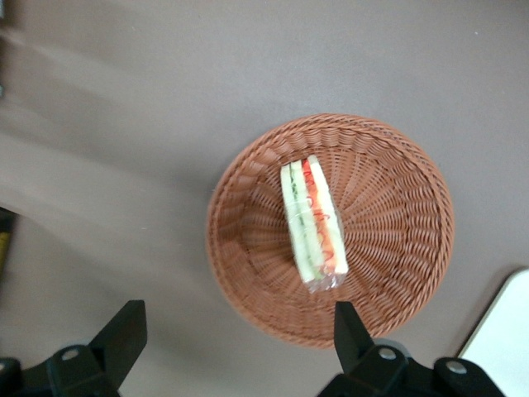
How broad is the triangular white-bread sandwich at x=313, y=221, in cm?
about 5.4cm
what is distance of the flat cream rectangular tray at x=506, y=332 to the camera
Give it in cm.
about 45.8cm
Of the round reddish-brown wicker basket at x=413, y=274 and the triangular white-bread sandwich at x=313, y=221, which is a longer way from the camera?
the round reddish-brown wicker basket
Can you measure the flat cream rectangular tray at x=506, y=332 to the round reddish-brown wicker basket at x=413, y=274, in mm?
about 189mm
